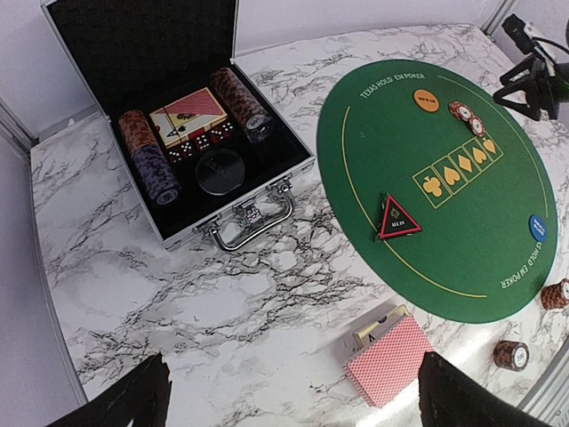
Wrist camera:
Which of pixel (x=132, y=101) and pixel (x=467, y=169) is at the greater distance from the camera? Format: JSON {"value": "pixel (x=467, y=169)"}
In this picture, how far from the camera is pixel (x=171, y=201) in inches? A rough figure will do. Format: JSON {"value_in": 13}
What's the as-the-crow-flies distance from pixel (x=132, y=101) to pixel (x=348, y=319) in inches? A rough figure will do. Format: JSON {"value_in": 15}
